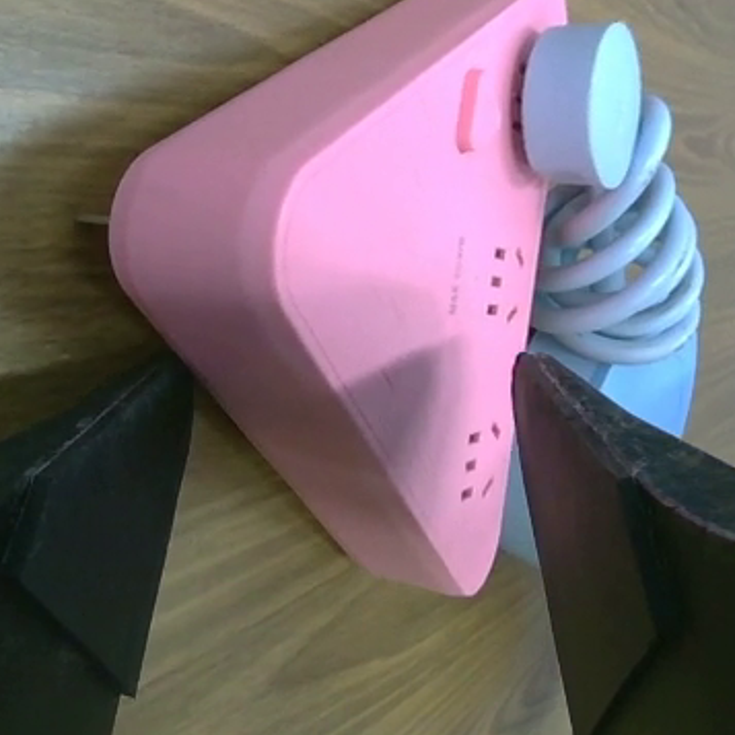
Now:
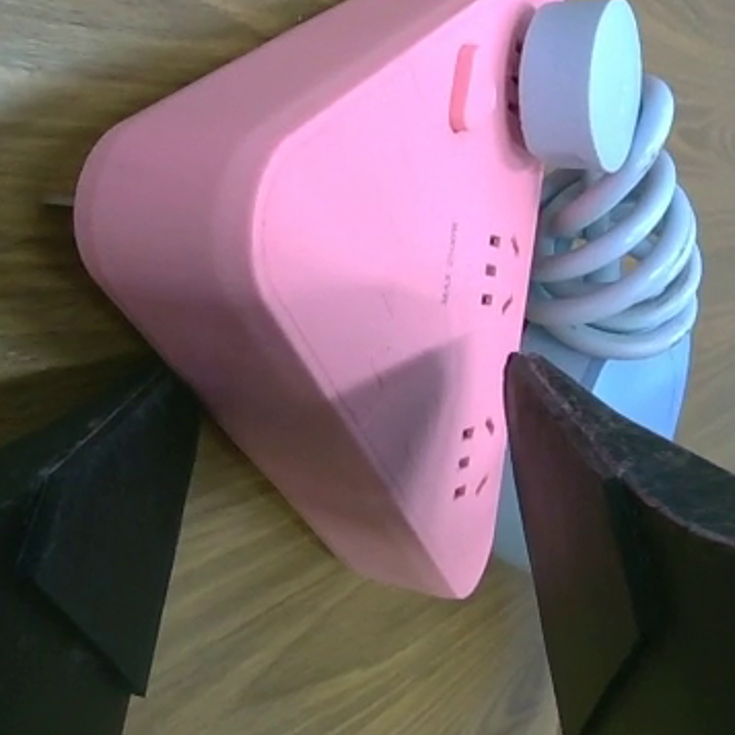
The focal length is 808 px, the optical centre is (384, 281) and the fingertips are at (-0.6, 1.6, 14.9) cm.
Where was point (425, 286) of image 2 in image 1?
[434, 297]
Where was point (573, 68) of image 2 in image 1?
[574, 91]
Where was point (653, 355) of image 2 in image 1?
[657, 360]
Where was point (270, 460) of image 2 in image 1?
[285, 461]
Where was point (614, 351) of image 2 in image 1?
[619, 356]
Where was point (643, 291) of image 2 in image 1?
[646, 299]
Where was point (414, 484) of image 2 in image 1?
[423, 486]
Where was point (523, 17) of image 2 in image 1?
[527, 41]
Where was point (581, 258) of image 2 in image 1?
[585, 269]
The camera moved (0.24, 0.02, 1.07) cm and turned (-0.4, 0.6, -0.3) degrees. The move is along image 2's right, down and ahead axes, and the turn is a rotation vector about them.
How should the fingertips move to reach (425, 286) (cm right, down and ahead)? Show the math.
Same point in image 1: (434, 297)
Lens distortion: small
With the camera's turn undone = (434, 297) rotated by (0.4, -0.6, 0.3) degrees = (425, 292)
Shift in y = 292 - 286 = 6 px, too small to triangulate
Estimated depth ≈ 14.1 cm
Right of the camera = (x - centre x) · depth / focal length = (425 - 384) · 14.1 / 808 = 0.7 cm
Down from the camera = (y - centre y) · depth / focal length = (286 - 281) · 14.1 / 808 = 0.1 cm
From the fingertips = (right, down, depth) - fingertips = (0.7, 0.1, 14.1) - (-0.6, 1.6, 14.9) = (1.3, -1.5, -0.8) cm
Between the fingers? maybe
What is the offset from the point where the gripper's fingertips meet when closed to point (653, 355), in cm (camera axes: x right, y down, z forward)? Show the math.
Same point in image 1: (657, 360)
Lens distortion: small
With the camera's turn undone = (657, 360) rotated by (0.4, -0.6, 0.3) degrees = (647, 355)
Shift in x = 647 - 653 = -6 px, too small to triangulate
Estimated depth ≈ 20.4 cm
Right of the camera = (x - centre x) · depth / focal length = (653 - 384) · 20.4 / 808 = 6.8 cm
Down from the camera = (y - centre y) · depth / focal length = (355 - 281) · 20.4 / 808 = 1.9 cm
From the fingertips = (right, down, depth) - fingertips = (6.8, 1.9, 20.4) - (-0.6, 1.6, 14.9) = (7.4, 0.3, 5.5) cm
Between the fingers? no
